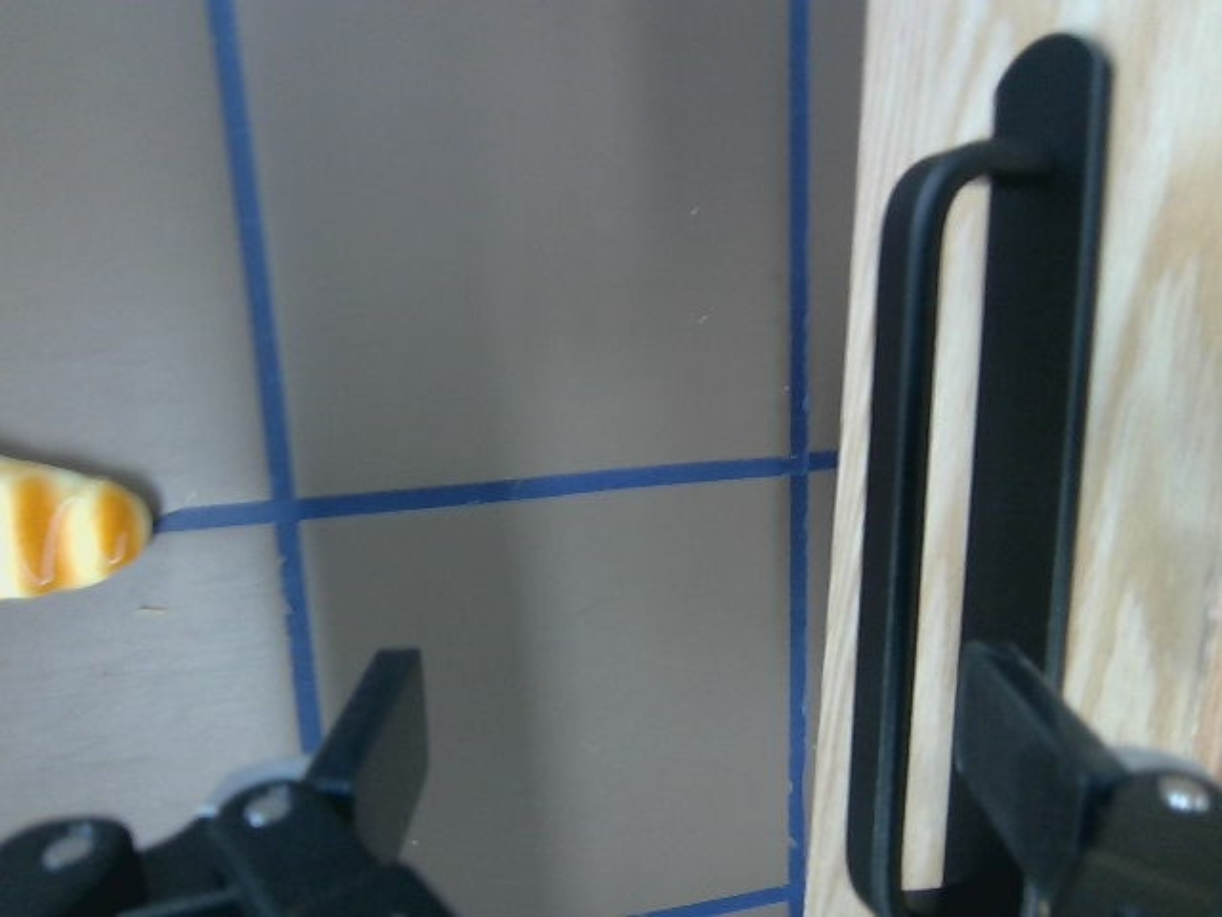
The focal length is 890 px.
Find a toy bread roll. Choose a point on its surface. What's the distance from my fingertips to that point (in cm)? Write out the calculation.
Where the fingertips would meet: at (690, 672), depth: about 15.9 cm
Toy bread roll: at (67, 526), depth: about 34.1 cm
Ahead = object depth - fingertip depth = 34.1 - 15.9 = 18.2 cm
Right of the fingertips: about -22.5 cm
Down from the fingertips: about -1.1 cm
Total distance = sqrt(ahead^2 + right^2 + down^2) = sqrt(18.2^2 + (-22.5)^2 + (-1.1)^2) = 29.0 cm
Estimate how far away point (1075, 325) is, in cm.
18.8
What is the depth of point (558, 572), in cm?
42.3
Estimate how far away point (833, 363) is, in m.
0.439
